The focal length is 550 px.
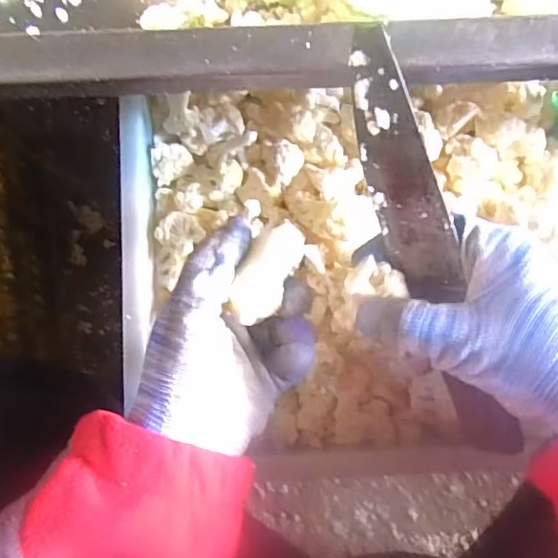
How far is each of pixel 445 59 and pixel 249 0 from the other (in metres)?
0.110

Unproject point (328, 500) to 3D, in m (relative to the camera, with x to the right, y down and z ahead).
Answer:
(0.057, 0.257, 0.630)

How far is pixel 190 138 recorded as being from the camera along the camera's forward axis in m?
0.421

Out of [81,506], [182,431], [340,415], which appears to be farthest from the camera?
[340,415]

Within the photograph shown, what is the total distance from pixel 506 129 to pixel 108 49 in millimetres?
280

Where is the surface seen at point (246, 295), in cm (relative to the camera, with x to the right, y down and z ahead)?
(-1.6, 0.8, 26.4)

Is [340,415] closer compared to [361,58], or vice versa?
[361,58]

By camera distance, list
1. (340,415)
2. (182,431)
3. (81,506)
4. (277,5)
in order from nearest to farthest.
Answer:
(81,506)
(182,431)
(277,5)
(340,415)

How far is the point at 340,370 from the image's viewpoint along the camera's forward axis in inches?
15.44

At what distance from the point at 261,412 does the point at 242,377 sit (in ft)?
0.081

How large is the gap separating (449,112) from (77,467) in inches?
12.95

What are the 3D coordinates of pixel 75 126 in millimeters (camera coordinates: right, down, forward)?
(-263, -197, 724)

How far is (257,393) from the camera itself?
10.71 inches

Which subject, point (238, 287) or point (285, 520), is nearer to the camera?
point (238, 287)

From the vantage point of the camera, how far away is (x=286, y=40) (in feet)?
0.744

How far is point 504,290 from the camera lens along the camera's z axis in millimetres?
236

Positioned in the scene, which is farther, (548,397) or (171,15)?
(171,15)

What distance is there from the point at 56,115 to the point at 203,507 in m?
0.612

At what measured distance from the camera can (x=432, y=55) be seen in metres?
0.222

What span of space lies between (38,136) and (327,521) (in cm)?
58.8

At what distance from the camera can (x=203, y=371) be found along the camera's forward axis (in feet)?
0.822

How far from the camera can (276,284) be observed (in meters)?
0.277

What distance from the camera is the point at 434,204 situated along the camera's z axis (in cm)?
24.1
